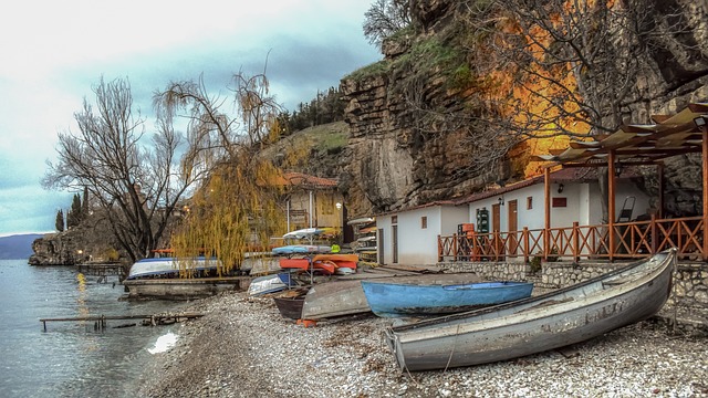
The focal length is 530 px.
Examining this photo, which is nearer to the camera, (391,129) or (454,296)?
(454,296)

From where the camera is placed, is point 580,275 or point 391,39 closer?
point 580,275

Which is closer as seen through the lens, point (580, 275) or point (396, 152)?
point (580, 275)

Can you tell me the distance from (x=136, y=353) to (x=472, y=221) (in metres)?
16.4

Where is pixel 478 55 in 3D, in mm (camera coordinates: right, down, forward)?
(6680, -7690, 28312)

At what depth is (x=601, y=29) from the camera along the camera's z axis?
18.4m

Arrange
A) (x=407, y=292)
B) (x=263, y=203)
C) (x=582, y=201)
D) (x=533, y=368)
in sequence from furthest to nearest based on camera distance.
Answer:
(x=263, y=203)
(x=582, y=201)
(x=407, y=292)
(x=533, y=368)

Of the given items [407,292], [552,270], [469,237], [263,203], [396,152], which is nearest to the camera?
[407,292]

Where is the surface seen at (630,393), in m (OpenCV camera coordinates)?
(4.09, 2.88, 7.82)

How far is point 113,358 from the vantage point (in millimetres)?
16562

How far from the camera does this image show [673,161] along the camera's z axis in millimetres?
17422

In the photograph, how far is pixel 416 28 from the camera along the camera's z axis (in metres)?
38.6

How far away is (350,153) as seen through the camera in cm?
4359

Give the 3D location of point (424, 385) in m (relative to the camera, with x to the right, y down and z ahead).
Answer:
(1.24, 3.28, 9.29)

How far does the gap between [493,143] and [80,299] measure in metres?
29.4

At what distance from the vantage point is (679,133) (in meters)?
12.0

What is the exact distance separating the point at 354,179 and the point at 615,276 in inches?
1661

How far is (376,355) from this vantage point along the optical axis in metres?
11.4

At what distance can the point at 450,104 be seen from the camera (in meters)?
31.2

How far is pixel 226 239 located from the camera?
91.0 ft

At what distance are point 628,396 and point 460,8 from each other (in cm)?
2975

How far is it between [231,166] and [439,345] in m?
19.5

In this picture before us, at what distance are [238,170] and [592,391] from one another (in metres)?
21.5
